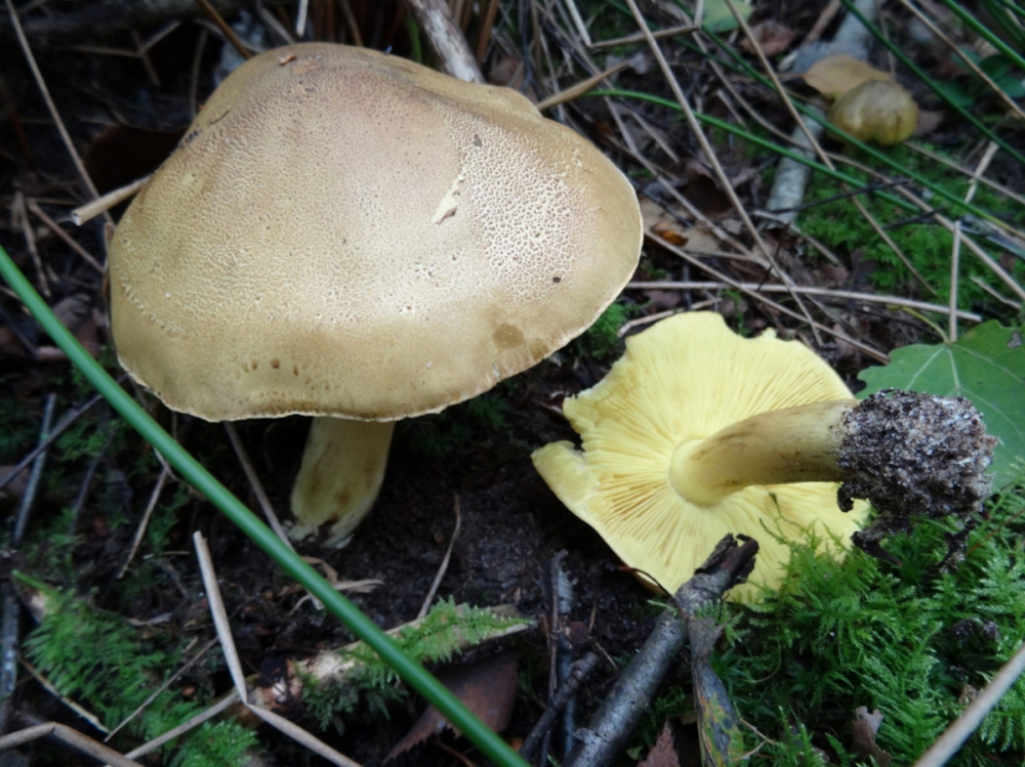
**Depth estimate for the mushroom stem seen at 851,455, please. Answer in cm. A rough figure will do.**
13

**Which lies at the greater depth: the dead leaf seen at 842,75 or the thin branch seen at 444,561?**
dead leaf

